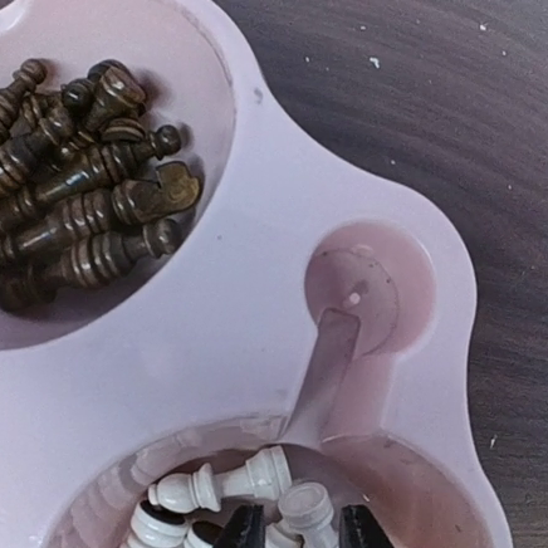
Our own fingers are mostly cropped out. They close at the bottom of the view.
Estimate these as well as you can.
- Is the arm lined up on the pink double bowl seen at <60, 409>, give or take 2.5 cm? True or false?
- False
